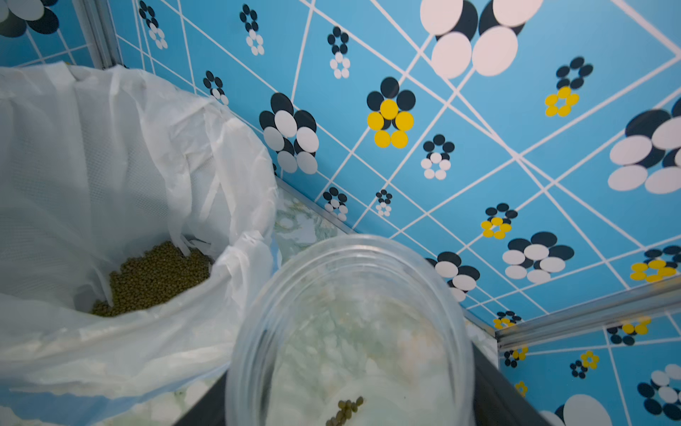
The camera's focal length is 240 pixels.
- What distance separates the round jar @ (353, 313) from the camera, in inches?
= 4.3
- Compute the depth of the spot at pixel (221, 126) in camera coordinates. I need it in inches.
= 10.6
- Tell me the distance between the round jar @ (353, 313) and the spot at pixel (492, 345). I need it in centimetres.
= 70.2
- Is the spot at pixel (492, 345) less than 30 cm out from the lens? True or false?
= False.
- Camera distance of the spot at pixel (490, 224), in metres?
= 0.493
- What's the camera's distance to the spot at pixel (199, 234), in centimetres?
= 40.0
